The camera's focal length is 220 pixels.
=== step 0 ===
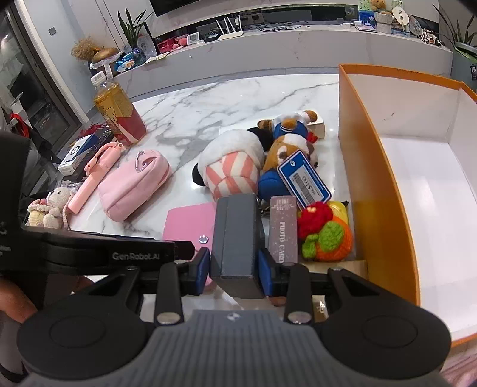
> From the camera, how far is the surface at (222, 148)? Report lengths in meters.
0.235 m.
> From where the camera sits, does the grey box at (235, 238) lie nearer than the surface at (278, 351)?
No.
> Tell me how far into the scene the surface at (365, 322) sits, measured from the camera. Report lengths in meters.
0.049 m.
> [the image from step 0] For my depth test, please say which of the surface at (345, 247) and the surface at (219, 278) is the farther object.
The surface at (345, 247).
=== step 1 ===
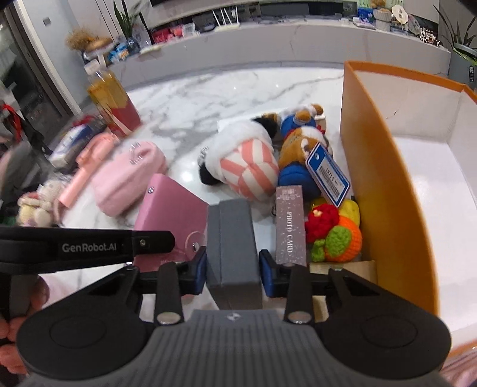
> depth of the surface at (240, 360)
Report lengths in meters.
0.042 m.
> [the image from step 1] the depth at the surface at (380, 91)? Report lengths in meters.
0.232 m.
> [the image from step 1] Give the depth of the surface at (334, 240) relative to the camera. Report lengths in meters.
0.160 m.
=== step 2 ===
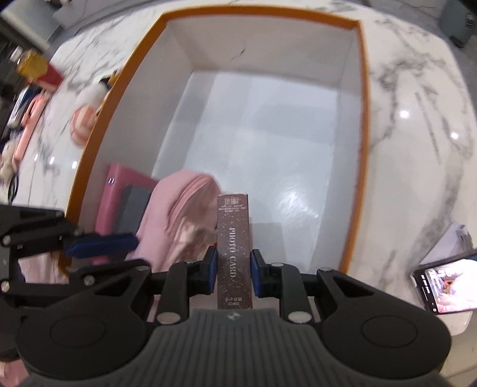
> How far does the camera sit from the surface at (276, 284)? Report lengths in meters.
0.094 m.
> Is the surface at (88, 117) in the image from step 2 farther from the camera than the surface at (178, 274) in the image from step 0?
Yes.
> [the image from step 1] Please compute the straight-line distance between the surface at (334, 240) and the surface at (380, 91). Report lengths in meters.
0.229 m.
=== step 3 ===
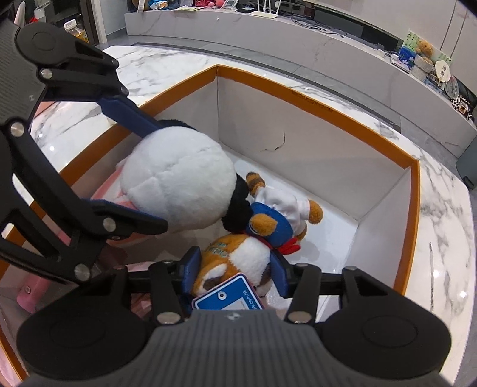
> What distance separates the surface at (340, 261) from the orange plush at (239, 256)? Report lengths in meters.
0.127 m.
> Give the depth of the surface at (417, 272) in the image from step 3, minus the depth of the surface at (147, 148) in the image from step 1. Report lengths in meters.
-0.161 m.
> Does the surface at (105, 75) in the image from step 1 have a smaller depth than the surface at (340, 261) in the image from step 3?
No.
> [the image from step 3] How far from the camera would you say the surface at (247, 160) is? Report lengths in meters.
0.261 m.
